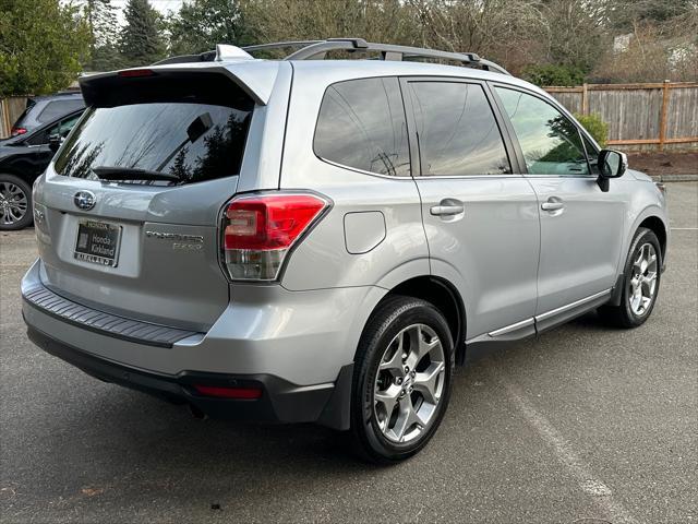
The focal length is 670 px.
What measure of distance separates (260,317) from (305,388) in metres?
0.36

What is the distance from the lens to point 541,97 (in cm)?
412

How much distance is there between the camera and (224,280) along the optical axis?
2.53m

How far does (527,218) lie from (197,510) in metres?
2.23

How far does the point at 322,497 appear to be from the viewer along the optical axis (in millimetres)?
2881

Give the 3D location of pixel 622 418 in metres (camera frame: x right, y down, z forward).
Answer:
(1.47, 0.84, 3.59)

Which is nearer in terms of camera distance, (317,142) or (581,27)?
(317,142)

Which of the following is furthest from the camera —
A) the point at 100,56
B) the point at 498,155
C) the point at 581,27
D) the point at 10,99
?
the point at 100,56

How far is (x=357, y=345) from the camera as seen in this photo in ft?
9.12

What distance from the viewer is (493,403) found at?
3.80m

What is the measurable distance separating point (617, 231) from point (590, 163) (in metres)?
0.53

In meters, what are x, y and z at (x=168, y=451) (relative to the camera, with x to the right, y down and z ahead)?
(-0.89, 0.94, 3.29)

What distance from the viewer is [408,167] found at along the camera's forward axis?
309cm

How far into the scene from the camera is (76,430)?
351 centimetres

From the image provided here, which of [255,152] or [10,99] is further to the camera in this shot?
[10,99]

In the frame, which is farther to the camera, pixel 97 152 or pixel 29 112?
pixel 29 112

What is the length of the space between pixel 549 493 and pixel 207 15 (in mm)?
42191

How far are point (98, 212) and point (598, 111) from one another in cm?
1679

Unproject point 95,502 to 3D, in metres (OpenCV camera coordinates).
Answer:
(-1.08, 1.03, 2.84)

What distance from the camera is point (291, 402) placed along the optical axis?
260 centimetres

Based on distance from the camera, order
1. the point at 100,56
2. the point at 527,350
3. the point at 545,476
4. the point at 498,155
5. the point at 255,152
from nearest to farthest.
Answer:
the point at 255,152 < the point at 545,476 < the point at 498,155 < the point at 527,350 < the point at 100,56

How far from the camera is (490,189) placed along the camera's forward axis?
343 cm

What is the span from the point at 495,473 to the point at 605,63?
2425cm
